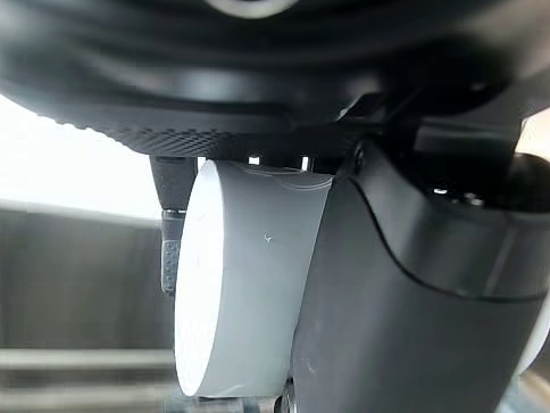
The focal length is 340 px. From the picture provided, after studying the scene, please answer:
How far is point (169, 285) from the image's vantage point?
0.149 m

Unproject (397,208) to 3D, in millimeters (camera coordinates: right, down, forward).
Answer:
(21, 0, 61)

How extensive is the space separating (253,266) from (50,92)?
0.183ft

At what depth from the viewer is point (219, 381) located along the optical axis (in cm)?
9.0

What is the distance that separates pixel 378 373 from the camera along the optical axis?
6.8 centimetres

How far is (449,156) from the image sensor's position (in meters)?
0.064

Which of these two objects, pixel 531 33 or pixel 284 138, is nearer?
pixel 531 33

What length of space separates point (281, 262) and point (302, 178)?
0.086ft

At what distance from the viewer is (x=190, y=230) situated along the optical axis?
0.388ft

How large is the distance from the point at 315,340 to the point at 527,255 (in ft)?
0.152

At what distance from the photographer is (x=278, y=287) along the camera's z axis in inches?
3.45

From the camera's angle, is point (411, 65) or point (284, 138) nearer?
point (411, 65)

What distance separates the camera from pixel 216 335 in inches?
3.36

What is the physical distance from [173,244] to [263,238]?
0.067 meters

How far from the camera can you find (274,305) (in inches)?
3.45

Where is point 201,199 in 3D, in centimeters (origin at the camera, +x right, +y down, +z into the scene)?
(-2.4, -0.2, 10.9)
